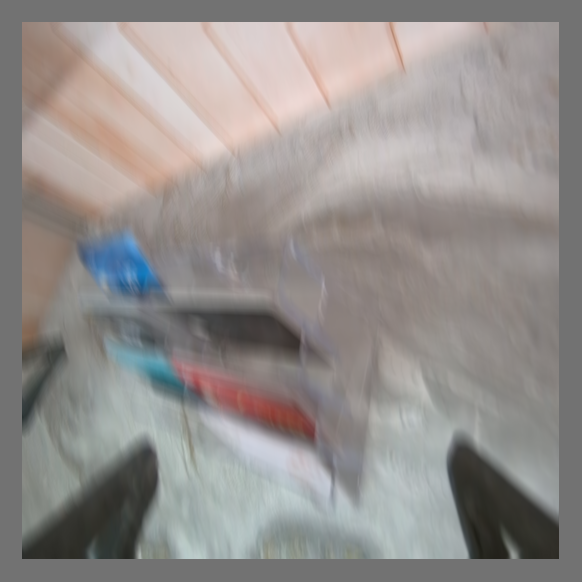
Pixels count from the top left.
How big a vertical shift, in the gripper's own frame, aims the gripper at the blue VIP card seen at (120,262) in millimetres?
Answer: 15 millimetres up
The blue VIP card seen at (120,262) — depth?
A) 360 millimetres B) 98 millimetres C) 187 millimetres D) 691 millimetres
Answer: C
